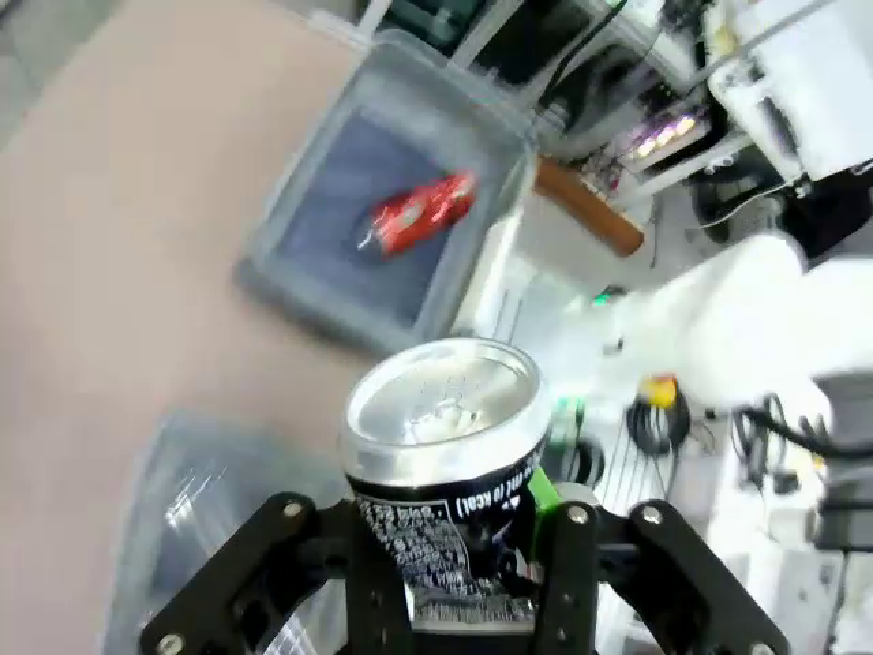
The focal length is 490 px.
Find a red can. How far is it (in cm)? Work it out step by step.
Position in the image: (416, 212)
Opposite edges: (406, 193), (429, 238)
Span in the image = sqrt((429 - 406)^2 + (238 - 193)^2) = 51 px
True span ≈ 5.8 cm
Depth = focal length * true span / span in the image = 490 * 5.8 / 51 = 55.7 cm
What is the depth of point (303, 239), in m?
0.513
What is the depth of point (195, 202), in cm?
47.3
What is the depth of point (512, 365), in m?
0.119
